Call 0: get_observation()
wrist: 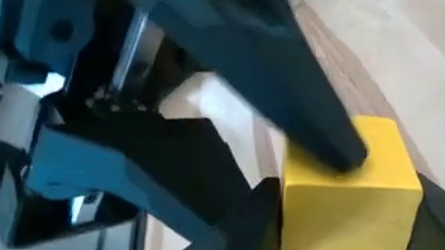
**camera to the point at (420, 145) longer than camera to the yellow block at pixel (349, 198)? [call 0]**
yep

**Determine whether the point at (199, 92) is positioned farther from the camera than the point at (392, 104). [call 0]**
yep

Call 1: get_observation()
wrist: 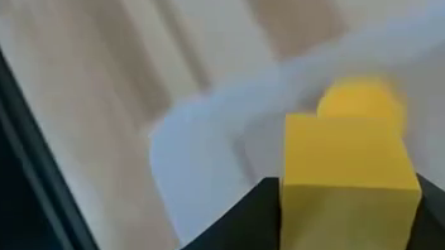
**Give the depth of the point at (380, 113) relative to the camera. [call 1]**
approx. 12.5 cm

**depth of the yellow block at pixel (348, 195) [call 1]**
approx. 8.2 cm

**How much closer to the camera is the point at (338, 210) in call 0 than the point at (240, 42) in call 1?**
13.0 cm

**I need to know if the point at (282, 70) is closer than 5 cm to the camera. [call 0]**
nope

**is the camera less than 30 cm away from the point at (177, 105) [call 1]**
yep

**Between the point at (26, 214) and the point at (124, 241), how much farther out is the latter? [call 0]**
approx. 21.6 cm

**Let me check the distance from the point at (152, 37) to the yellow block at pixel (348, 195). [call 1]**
approx. 17.3 cm

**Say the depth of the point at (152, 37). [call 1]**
approx. 23.1 cm

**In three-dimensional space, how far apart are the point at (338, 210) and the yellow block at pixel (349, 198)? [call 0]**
approx. 0.4 cm

